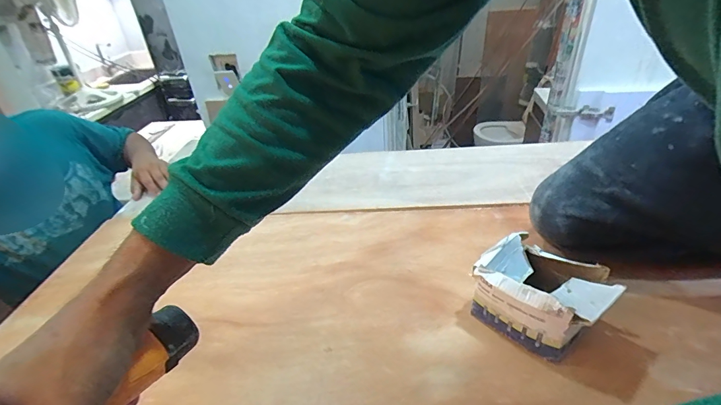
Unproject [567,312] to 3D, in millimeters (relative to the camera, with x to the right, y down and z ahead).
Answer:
(233, 124, 417)

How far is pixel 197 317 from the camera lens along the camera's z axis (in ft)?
1.881

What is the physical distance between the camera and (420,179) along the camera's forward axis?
85.1 centimetres

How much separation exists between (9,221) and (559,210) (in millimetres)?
1081

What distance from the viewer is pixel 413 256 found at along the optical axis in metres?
0.657

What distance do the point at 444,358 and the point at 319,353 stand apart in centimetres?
16.9

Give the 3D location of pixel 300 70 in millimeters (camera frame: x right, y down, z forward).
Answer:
(-46, -101, 283)

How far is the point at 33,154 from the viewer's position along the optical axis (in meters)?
0.830

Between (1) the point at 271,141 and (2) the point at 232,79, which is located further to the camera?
(2) the point at 232,79

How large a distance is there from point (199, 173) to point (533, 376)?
0.444 metres

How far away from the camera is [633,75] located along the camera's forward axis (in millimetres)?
1429

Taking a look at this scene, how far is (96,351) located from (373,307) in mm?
379

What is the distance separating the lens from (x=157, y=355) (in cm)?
30.9

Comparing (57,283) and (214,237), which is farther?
(57,283)

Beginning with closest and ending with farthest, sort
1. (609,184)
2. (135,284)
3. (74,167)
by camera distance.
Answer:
(135,284)
(609,184)
(74,167)

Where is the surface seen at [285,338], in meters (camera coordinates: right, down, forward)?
(-0.109, 0.197, 0.538)

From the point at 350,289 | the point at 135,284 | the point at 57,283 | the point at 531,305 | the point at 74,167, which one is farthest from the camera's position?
the point at 74,167

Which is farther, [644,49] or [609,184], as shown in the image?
[644,49]

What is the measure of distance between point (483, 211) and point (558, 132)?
1.119 metres

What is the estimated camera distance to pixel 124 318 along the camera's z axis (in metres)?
0.262

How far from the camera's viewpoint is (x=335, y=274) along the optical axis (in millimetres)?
632

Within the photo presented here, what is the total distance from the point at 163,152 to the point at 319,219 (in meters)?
1.921

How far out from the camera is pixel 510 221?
2.292ft
